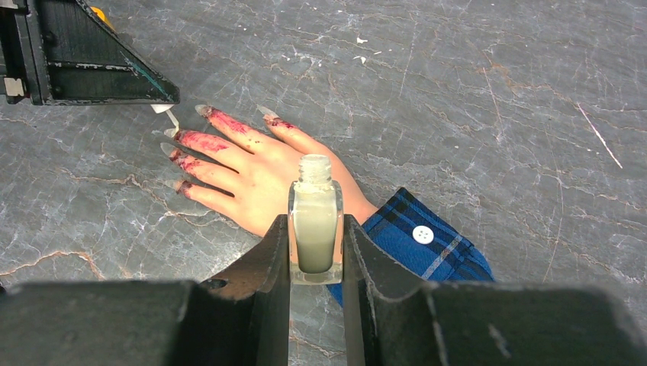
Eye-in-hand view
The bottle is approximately 2 centimeters in width.
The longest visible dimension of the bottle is 5 centimeters.
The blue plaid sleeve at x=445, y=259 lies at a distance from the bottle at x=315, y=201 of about 11 centimeters.
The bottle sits 12 centimeters from the camera.
